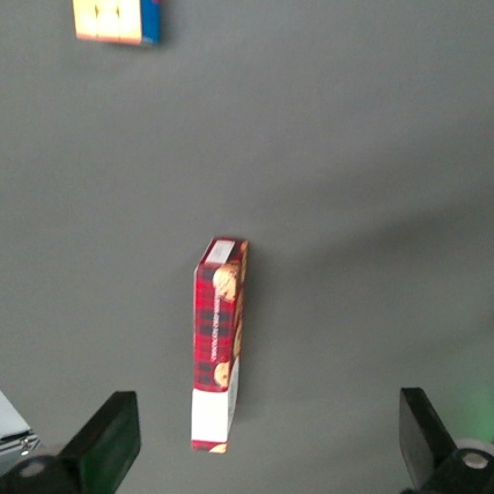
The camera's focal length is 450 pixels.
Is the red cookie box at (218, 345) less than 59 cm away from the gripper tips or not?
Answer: yes
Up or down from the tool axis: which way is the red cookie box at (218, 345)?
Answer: down
